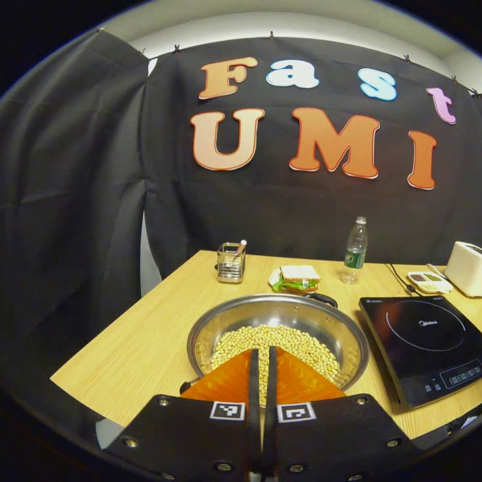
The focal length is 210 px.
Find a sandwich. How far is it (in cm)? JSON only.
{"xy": [298, 278], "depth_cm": 58.6}
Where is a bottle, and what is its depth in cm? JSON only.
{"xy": [357, 239], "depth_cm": 60.0}
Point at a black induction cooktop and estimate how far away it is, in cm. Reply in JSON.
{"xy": [423, 362], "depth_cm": 22.3}
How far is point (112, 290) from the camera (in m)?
0.724
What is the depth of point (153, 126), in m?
0.730
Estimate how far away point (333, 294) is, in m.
0.583
